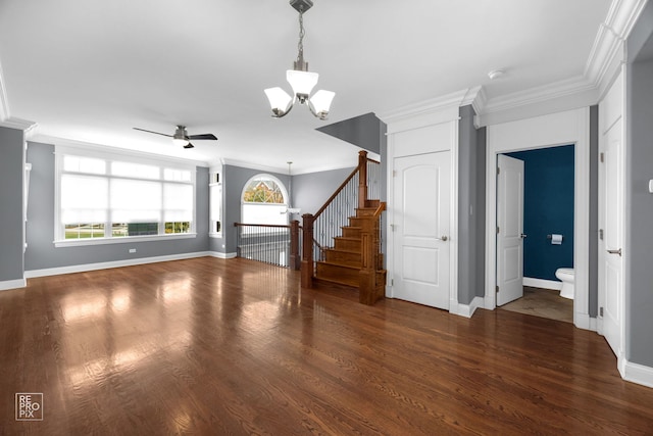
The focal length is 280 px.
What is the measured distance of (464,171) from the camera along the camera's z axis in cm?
339

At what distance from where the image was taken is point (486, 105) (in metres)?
3.54

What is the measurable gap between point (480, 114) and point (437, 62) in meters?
1.34

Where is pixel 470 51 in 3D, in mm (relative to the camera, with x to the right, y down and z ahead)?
(1294, -1491, 2488)

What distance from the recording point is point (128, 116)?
4.19 m

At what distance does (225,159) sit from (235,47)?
205 inches

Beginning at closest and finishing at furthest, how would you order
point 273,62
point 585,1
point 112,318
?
1. point 585,1
2. point 273,62
3. point 112,318

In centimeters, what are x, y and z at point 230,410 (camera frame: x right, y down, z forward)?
(-59, 119, 171)

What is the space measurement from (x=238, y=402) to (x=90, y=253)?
19.8ft

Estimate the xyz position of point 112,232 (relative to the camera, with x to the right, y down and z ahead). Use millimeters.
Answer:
(-4780, 319, 6207)

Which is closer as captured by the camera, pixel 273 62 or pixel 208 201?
pixel 273 62

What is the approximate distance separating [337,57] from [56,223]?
20.7ft

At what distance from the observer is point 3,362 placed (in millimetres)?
2217

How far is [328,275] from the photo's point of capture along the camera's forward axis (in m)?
4.62

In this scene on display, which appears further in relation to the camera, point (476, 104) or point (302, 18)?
point (476, 104)

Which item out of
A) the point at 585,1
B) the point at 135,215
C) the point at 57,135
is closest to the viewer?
the point at 585,1

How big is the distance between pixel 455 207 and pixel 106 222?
6.93 m

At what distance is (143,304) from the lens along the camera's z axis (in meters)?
3.69

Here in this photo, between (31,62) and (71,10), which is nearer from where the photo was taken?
(71,10)

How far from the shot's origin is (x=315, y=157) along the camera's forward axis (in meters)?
7.36

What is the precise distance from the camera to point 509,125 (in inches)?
136

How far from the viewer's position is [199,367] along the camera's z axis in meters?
2.20

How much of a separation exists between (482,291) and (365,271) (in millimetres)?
1539
